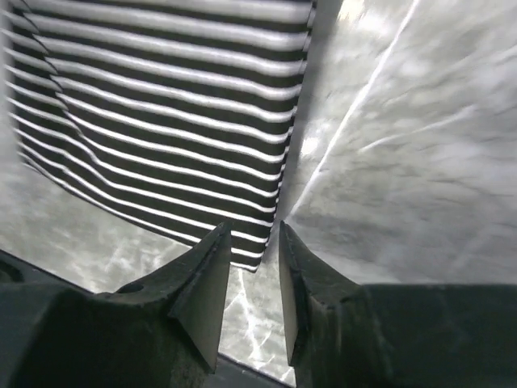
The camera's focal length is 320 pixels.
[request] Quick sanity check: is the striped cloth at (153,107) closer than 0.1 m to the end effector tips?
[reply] yes
